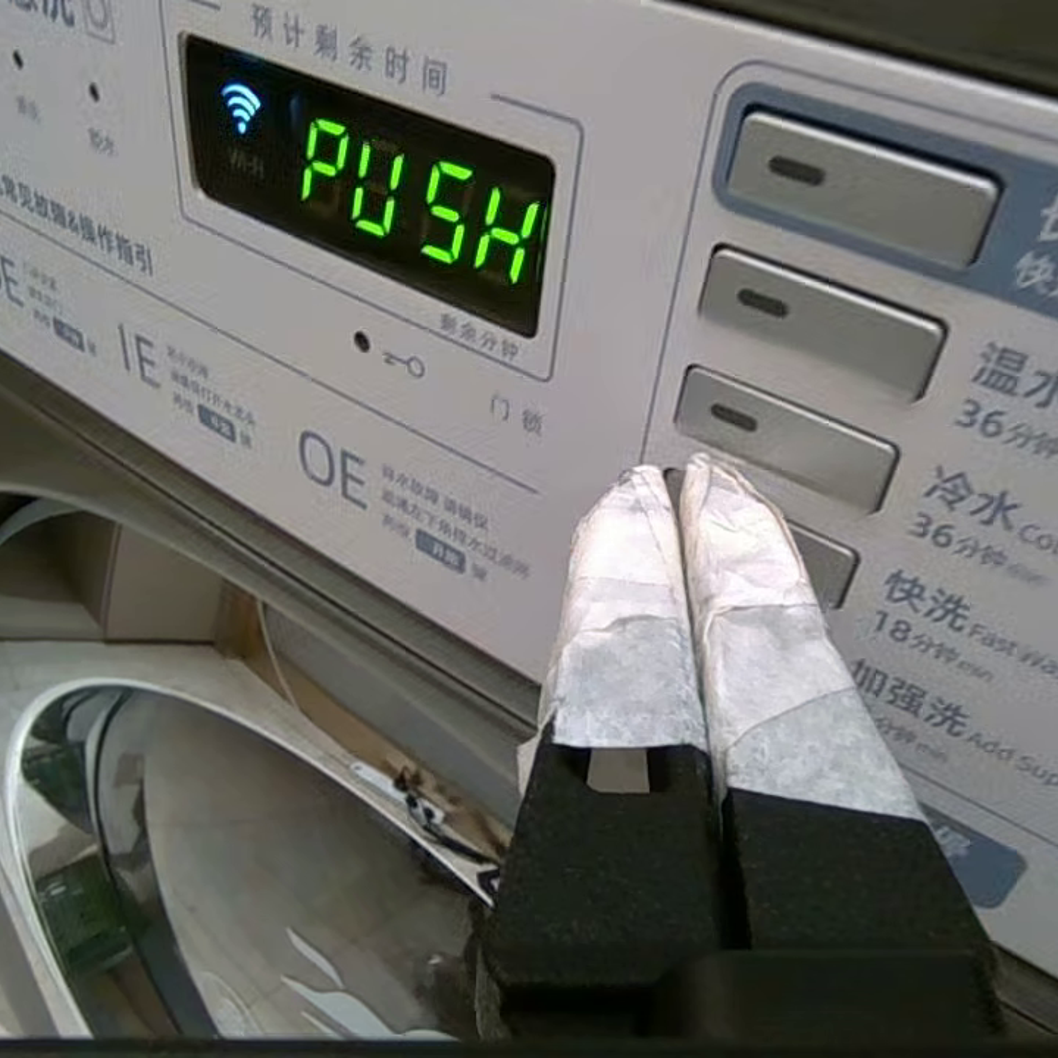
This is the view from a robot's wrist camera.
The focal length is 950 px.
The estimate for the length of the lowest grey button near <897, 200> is 2.8 cm.
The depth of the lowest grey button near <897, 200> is 10.0 cm.
